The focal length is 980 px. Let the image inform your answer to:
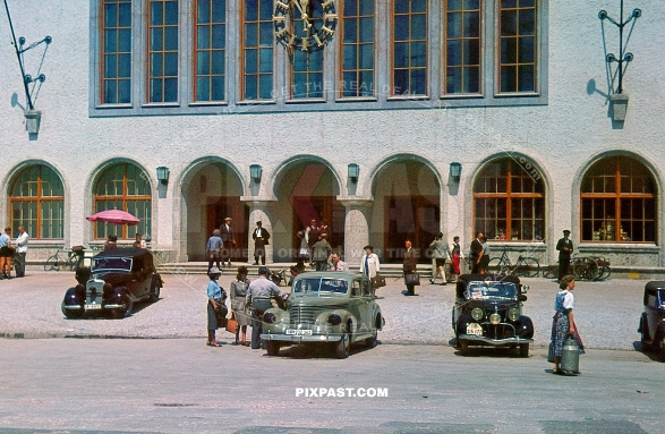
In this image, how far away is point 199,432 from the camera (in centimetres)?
943

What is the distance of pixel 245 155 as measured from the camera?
108 ft

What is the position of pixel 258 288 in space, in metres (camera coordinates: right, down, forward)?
(-1.42, 1.38, 18.89)

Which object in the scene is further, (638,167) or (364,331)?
(638,167)

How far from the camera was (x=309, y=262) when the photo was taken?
3177 cm

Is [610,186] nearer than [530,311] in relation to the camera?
No

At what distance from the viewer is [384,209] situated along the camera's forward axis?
3366 centimetres

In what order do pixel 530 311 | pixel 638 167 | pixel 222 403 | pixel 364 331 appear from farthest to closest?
pixel 638 167
pixel 530 311
pixel 364 331
pixel 222 403

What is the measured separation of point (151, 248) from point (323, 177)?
6.50 metres

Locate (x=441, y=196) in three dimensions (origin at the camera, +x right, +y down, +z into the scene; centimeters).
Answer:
(350, -66, 3147)

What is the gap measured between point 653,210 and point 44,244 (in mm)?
20512

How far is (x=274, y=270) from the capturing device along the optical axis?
102 ft

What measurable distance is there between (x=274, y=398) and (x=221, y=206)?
941 inches

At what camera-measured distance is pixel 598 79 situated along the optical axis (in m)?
30.1

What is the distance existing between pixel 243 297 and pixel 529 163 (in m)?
14.2

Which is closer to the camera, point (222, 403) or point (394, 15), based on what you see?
point (222, 403)

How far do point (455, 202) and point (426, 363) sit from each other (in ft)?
50.6

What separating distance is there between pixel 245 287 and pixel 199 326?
2.65 meters

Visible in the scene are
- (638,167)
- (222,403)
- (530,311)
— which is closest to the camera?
(222,403)

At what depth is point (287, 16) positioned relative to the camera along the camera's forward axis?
1282 inches

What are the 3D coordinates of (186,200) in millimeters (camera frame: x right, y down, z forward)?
(-5065, -589, 33840)

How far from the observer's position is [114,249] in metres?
25.2

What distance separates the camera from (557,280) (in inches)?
1143
